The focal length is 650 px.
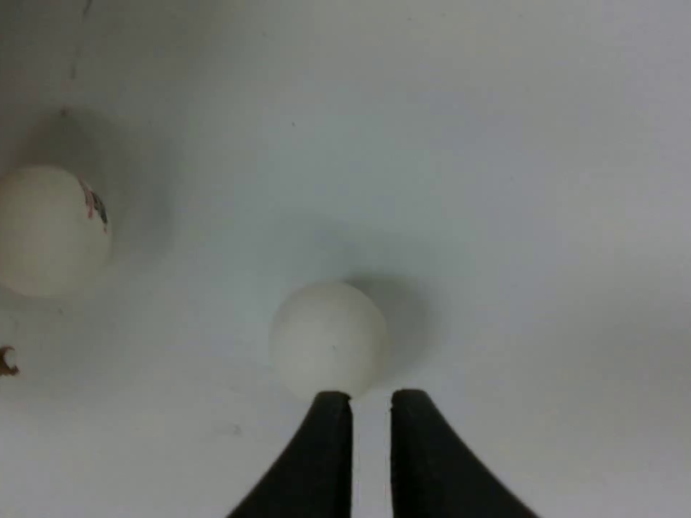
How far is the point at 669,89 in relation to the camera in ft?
0.87

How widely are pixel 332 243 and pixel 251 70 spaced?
0.231 ft

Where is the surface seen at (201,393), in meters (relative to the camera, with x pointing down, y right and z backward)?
(0.047, -0.051, -0.229)

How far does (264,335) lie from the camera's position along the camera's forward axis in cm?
23.4

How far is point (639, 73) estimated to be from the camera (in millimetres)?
264

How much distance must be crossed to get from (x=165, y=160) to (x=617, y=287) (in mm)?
177

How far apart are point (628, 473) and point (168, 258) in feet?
0.62

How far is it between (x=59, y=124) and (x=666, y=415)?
0.25 meters

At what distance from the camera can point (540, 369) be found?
0.25 m

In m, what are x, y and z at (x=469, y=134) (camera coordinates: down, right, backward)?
(-0.048, 0.048, -0.252)

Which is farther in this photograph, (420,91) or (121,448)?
(420,91)

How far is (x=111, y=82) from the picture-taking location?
23.5 centimetres

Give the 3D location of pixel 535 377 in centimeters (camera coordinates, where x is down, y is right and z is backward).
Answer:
(4.5, 7.2, -24.6)

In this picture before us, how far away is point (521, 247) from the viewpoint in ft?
0.82

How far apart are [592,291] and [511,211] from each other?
44mm

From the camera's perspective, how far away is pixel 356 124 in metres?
0.25

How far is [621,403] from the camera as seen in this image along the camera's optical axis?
24.9cm

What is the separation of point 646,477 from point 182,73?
230 millimetres

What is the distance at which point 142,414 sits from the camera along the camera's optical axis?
0.23m
